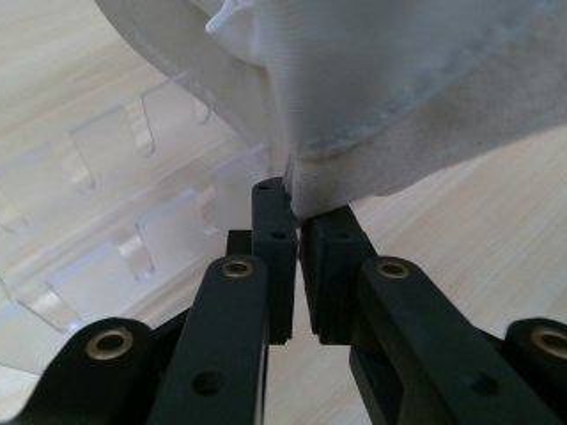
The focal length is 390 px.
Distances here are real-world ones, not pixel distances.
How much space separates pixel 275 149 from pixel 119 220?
11.4cm

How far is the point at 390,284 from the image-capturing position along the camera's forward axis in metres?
0.074

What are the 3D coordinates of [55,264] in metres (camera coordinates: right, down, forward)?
(-0.130, 0.030, 0.213)

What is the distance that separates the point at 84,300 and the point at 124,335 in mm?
121

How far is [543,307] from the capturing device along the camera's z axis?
215 mm

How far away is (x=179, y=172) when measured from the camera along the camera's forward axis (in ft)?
0.800

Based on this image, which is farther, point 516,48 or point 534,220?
point 534,220

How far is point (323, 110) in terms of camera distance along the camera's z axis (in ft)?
0.296

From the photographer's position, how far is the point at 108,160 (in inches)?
7.86

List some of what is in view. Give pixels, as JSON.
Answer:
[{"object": "clear plastic rack", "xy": [78, 231]}]

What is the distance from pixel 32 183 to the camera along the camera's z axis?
0.177 meters

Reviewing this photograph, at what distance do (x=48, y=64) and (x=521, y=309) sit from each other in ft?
1.189

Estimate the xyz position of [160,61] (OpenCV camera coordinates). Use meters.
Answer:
(-0.060, -0.073, 0.183)

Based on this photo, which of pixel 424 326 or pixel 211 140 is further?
pixel 211 140

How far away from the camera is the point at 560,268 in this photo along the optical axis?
0.744 feet

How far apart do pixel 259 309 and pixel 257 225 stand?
1.13 inches

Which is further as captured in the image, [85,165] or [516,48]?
[85,165]

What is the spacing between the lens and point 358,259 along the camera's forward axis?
0.086 meters
